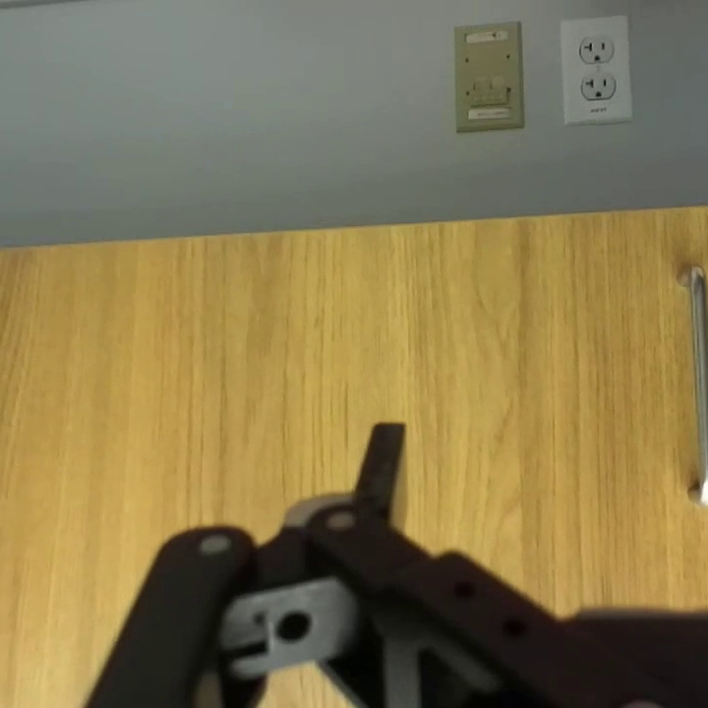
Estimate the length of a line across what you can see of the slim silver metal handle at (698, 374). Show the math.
Actual size ≈ 15.3 cm
Endpoints: (692, 265), (706, 506)
Size in pixels = √((706 - 692)² + (506 - 265)²) = 241 px
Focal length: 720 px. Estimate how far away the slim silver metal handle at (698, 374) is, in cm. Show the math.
Depth = focal length × actual size / size in pixels = 720 × 15.3 / 241 = 45.7 cm
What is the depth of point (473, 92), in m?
0.769
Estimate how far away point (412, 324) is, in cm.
51.0
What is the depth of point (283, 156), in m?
0.788
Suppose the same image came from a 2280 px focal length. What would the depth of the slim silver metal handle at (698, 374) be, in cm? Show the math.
Depth = focal length × actual size / size in pixels = 2280 × 15.3 / 241 = 144.7 cm
